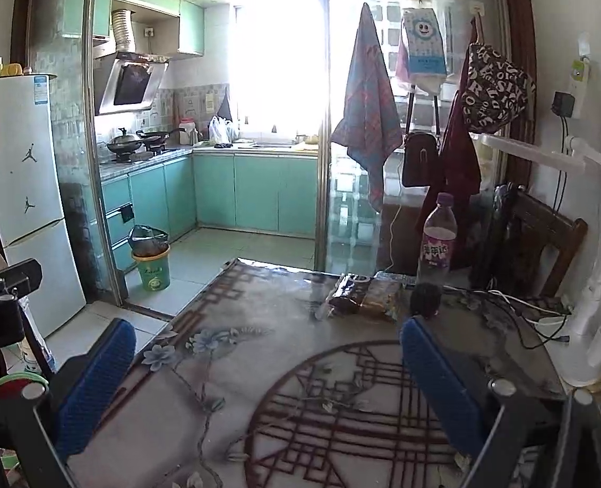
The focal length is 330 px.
Q1. Give me the depth of the patterned tablecloth at <324, 398>. (Unit: mm)
A1. 440 millimetres, roughly.

Q2. Depth of the purple-labelled bottle at <436, 250> from the viewer? (Unit: mm)
A2. Roughly 551 millimetres from the viewpoint.

Q3. So how far away from us is pixel <353, 94> in this picture? (Unit: mm)
A3. About 1009 millimetres.

Q4. Which is nearer to us in this shot, pixel <397, 353> or pixel <420, 17>?
A4. Pretty sure it's pixel <397, 353>.

Q5. Could you estimate how far pixel <108, 179> is from the camera? (Unit: mm)
A5. Depth: 1835 millimetres.

